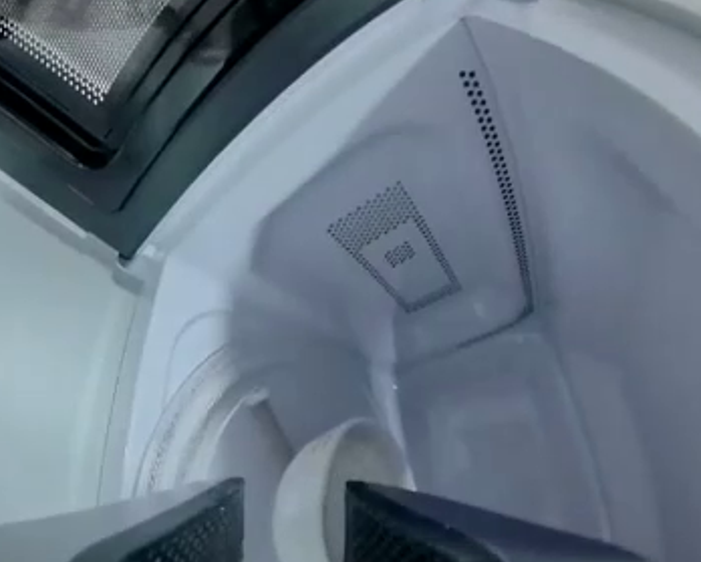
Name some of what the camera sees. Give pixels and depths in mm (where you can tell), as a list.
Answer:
- turntable (188,426): 111 mm
- small white bowl (311,522)

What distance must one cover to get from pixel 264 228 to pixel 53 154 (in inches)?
5.05

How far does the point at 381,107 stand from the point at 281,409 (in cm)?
16.2

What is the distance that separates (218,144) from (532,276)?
0.850ft

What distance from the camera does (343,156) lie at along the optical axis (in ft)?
0.461

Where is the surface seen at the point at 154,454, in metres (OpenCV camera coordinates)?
(-0.078, 0.068, 0.093)

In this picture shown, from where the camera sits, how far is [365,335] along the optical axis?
28.3cm

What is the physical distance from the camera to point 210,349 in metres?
0.143

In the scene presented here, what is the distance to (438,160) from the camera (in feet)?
0.519

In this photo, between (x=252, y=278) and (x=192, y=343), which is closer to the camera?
(x=192, y=343)

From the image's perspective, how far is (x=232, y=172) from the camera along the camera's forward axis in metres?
0.141

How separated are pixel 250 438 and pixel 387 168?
15.6 cm

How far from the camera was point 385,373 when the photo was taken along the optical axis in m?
0.325

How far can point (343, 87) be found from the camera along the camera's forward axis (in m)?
0.118

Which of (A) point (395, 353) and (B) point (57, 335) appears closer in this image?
(B) point (57, 335)

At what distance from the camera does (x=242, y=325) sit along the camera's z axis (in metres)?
0.170

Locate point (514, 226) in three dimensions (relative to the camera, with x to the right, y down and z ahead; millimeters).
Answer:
(117, -41, 212)
